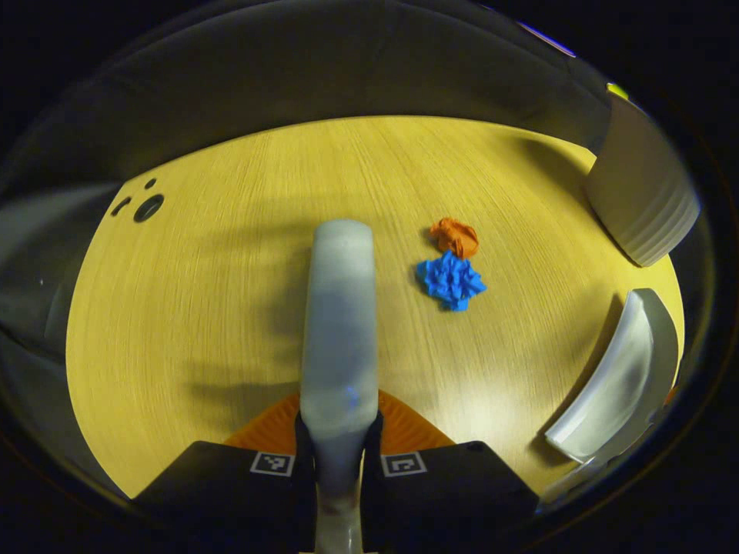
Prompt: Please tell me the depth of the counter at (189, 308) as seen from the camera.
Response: Roughly 17 centimetres.

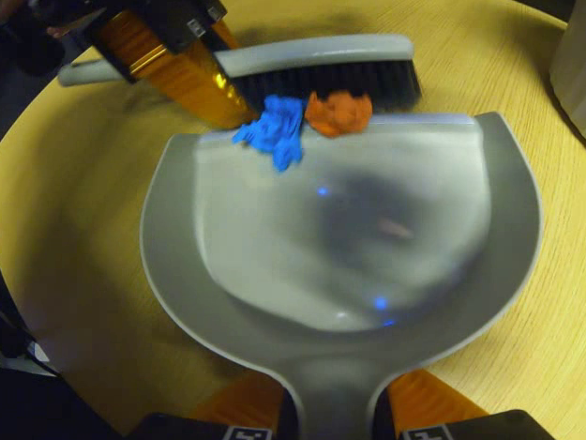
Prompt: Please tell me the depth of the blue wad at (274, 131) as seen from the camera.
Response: Roughly 17 centimetres.

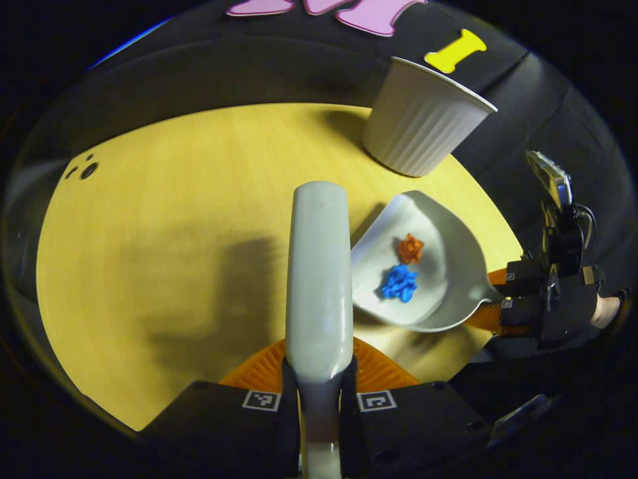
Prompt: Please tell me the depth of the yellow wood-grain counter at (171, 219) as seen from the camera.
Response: Roughly 23 centimetres.

